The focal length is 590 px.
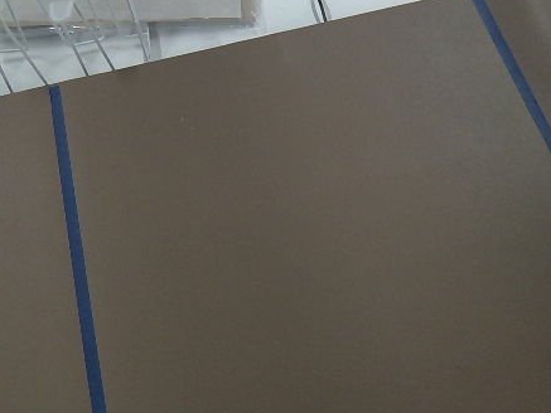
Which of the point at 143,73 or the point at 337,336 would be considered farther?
the point at 143,73

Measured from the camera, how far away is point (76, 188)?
48.6 cm

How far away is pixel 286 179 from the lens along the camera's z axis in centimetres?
49.0

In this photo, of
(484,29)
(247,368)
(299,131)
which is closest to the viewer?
(247,368)

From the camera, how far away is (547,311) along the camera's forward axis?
451mm

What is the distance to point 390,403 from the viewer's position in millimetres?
426

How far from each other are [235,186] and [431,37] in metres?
0.23

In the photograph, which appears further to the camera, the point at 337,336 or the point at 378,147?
the point at 378,147

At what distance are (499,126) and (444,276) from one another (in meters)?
0.14

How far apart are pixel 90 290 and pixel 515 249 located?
0.34 m

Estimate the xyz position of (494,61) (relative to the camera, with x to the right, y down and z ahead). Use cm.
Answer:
(19.7, -13.1, 53.3)

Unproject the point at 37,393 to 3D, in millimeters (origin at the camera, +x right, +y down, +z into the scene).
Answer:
(-175, 138, 426)

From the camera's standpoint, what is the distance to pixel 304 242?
0.47 metres

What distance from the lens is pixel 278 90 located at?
0.52 metres

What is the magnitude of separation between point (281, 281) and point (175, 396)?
0.12m

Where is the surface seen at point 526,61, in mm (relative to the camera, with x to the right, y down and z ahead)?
(225, -131, 533)

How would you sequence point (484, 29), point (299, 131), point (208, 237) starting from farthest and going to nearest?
point (484, 29) > point (299, 131) > point (208, 237)

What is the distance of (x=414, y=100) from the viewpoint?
0.52 metres

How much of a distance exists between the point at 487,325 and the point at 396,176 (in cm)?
13.5

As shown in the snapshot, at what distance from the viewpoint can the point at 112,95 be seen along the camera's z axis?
1.701 feet

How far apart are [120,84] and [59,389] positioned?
26.3 centimetres

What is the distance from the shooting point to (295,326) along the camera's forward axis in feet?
1.46

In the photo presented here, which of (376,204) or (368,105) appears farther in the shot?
(368,105)
